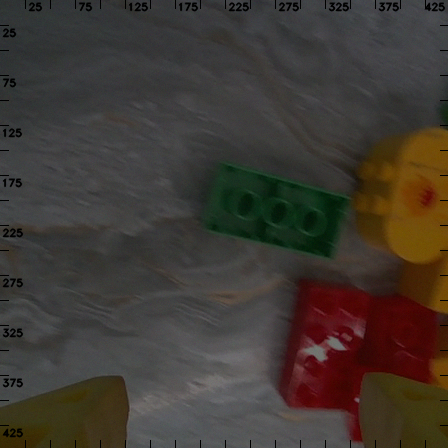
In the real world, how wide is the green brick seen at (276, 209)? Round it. About 3 cm
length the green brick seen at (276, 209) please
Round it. About 7 cm
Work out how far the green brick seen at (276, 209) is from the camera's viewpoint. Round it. About 20 cm
